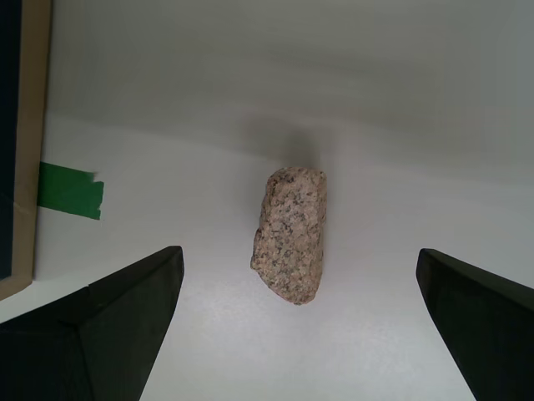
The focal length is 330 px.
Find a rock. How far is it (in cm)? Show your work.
Pixel: (286, 261)
Endpoints: (284, 298), (293, 167)
Span in pixels = √((293 − 284)² + (298 − 167)²) = 131 px
Real span ≈ 5.9 cm
Depth = focal length × real span / span in pixels = 330 × 5.9 / 131 = 14.9 cm
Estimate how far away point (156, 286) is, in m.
0.087
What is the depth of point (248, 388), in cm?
19.2
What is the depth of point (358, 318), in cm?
17.7
